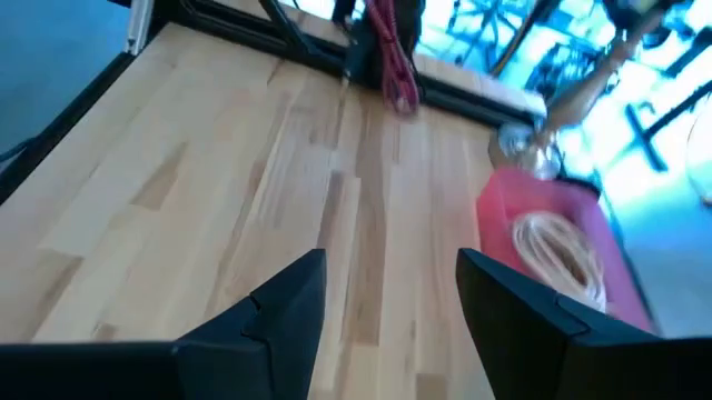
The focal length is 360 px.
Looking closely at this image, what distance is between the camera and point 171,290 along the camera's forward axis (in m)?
0.36

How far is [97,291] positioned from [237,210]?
0.517 ft

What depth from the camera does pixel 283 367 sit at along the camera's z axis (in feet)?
0.22

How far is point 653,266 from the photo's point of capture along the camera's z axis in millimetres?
2008

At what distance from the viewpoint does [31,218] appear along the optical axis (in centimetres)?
35.7

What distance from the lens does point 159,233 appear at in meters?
0.39

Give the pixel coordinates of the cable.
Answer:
[396,56]

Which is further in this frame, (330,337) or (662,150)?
(662,150)

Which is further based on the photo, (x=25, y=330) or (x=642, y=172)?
(x=642, y=172)

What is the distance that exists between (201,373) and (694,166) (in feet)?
12.89

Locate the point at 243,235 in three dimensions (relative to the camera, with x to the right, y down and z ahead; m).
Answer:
(-0.140, 0.040, 0.418)

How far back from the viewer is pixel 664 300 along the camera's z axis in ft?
6.13

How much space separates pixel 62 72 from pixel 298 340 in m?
0.59

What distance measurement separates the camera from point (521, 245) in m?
0.46

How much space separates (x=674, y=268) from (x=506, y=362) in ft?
8.73

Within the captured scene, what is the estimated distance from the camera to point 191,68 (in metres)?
0.55

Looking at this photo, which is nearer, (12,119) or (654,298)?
(12,119)

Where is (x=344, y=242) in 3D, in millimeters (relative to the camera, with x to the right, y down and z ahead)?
(-24, 53, 455)
